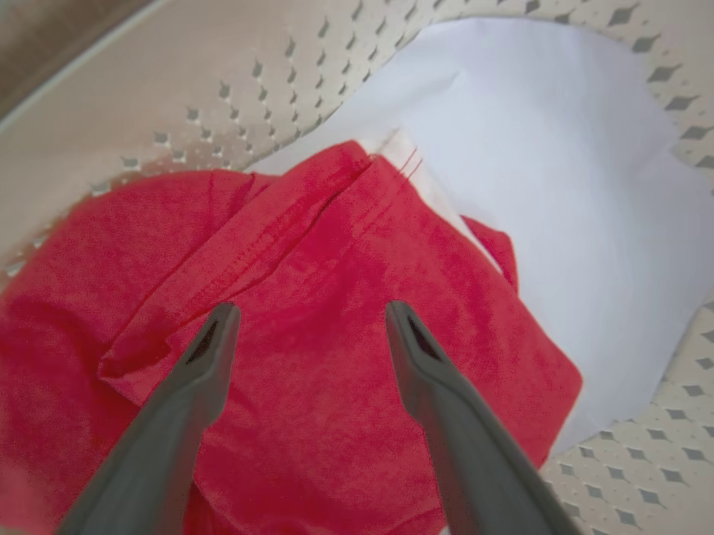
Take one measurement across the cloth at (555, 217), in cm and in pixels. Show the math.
Real size ≈ 17.9 cm
Edge pixels: (389, 61), (681, 335)
Size in pixels = √((681 − 389)² + (335 − 61)²) = 400 px
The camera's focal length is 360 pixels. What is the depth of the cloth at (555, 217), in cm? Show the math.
Depth = focal length × real size ÷ size in pixels = 360 × 17.9 ÷ 400 = 16.1 cm
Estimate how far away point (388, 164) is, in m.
0.163
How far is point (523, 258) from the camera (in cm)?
17.7
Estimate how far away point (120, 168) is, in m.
0.135
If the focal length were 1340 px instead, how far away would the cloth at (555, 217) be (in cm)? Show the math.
Depth = focal length × real size ÷ size in pixels = 1340 × 17.9 ÷ 400 = 60.0 cm
